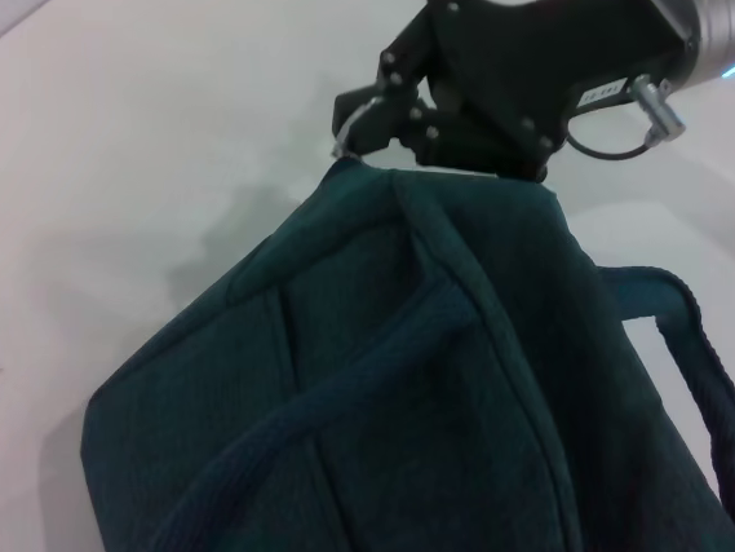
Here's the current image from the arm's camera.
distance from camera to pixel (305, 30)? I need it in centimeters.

50.3 cm

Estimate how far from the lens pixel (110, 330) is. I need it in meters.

0.358 m

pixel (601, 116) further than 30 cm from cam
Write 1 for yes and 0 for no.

1

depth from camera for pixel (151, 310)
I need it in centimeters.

36.9 cm

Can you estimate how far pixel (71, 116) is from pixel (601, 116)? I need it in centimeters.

33.5 cm

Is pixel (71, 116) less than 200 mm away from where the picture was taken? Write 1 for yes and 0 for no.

0

